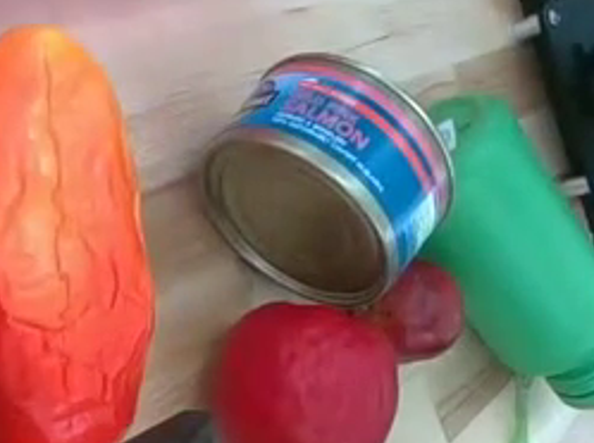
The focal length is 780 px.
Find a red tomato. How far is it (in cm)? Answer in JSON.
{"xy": [306, 389], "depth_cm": 25.2}
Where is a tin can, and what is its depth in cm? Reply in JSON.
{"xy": [323, 172], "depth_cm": 24.7}
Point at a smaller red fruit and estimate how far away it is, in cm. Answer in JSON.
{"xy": [418, 310], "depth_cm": 32.2}
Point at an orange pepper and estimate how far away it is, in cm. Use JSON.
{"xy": [41, 241], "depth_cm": 19.1}
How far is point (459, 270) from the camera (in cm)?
34.8
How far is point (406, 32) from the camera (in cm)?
40.1
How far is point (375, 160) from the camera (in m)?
0.25
